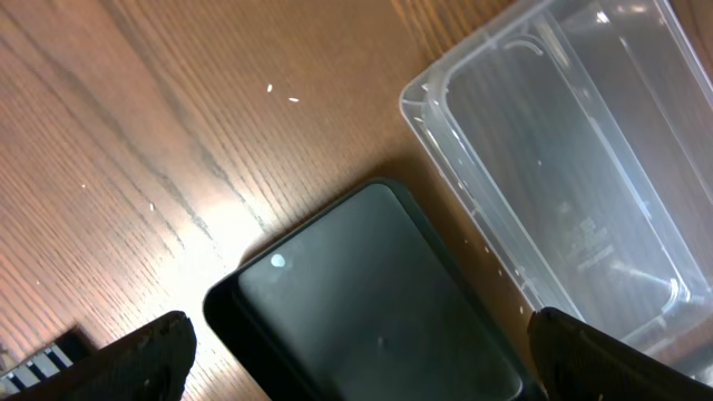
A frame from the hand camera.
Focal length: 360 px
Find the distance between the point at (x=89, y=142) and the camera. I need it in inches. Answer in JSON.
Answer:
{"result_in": 11.7}
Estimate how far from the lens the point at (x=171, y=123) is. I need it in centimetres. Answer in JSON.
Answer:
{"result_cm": 29.7}
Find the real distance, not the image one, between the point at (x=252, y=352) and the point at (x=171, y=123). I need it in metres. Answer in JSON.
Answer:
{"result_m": 0.214}
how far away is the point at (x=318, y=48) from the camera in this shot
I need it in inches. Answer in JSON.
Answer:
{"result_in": 11.4}
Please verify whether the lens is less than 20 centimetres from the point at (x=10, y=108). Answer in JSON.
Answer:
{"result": false}
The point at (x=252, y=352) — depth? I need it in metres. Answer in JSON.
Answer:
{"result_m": 0.331}
